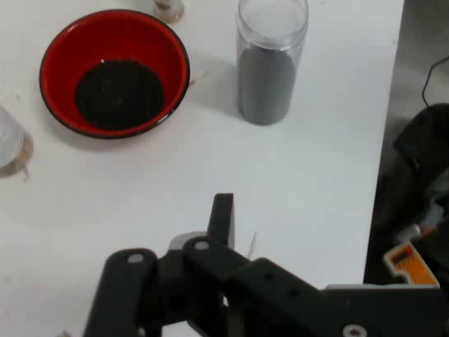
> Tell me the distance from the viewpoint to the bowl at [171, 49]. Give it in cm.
55.7 centimeters
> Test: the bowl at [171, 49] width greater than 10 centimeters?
yes
